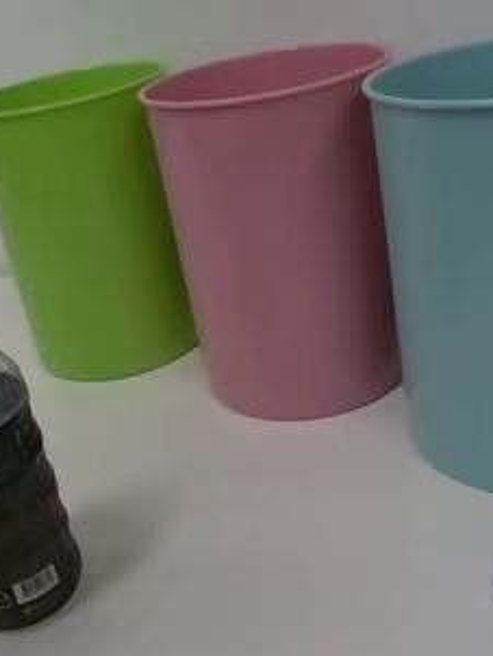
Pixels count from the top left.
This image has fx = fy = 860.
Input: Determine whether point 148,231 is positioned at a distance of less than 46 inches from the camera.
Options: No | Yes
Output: Yes
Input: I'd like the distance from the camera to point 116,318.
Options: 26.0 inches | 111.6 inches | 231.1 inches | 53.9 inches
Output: 26.0 inches
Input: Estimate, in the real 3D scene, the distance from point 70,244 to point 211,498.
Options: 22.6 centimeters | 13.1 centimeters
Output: 22.6 centimeters
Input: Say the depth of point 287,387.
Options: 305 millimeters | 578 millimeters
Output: 578 millimeters
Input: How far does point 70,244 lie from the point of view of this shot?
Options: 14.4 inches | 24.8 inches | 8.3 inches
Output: 24.8 inches
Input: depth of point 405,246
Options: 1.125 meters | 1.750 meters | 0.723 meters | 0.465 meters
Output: 0.465 meters
